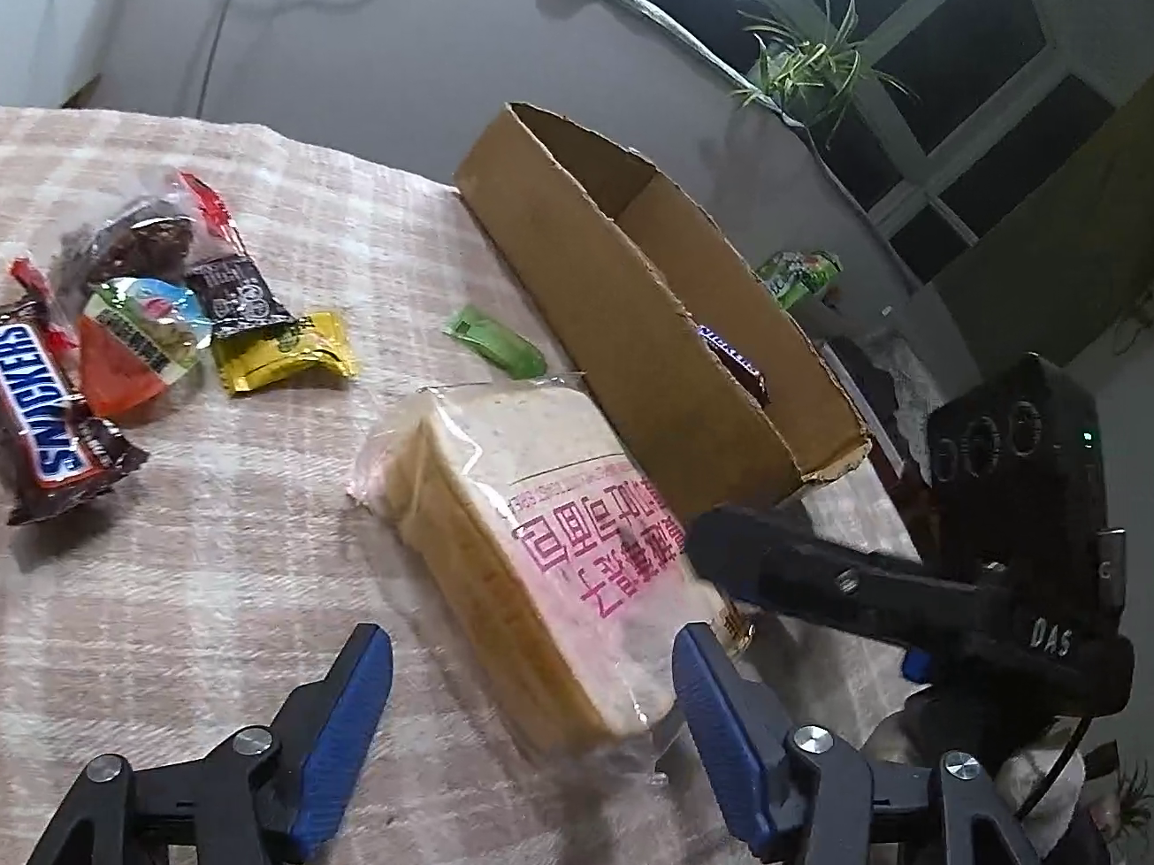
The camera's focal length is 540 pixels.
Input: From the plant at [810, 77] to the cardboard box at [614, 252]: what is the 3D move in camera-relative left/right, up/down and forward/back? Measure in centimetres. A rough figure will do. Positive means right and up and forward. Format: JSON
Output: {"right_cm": -34, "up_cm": -45, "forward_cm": -29}
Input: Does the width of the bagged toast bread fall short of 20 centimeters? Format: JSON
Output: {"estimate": true}
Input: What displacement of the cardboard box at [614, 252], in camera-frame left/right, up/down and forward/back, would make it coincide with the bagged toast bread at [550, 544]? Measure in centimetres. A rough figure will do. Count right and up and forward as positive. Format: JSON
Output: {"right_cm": -3, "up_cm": -11, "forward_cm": -7}
